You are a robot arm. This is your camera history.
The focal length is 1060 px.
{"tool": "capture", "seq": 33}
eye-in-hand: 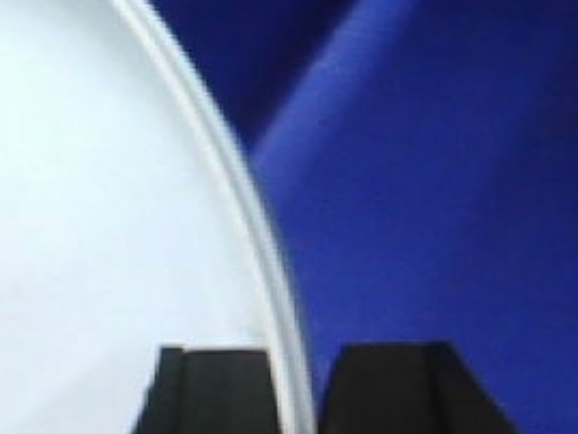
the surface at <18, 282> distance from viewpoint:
144 mm
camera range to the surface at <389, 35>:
537 mm
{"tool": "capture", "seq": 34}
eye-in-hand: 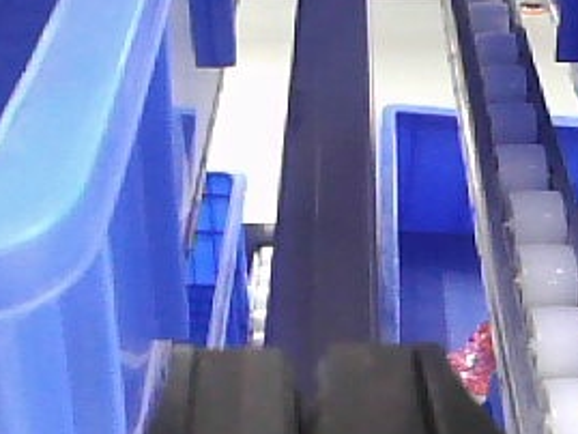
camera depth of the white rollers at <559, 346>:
399 mm
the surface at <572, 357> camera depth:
396 mm
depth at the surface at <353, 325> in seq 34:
362 mm
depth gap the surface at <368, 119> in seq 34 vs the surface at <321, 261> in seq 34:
69 mm
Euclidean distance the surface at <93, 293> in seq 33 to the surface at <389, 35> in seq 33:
418 mm
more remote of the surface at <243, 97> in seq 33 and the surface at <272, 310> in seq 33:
the surface at <243, 97> in seq 33
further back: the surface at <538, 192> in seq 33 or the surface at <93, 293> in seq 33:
the surface at <538, 192> in seq 33
